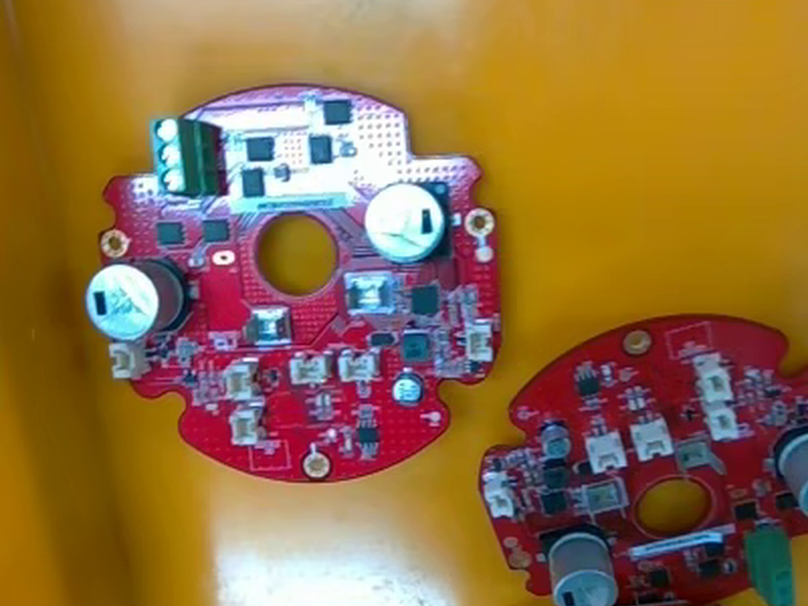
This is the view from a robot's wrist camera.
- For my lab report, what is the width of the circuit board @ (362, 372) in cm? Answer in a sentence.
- My estimate is 8.6cm.
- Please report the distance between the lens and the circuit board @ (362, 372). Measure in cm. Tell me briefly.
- Looks like 18.4cm.
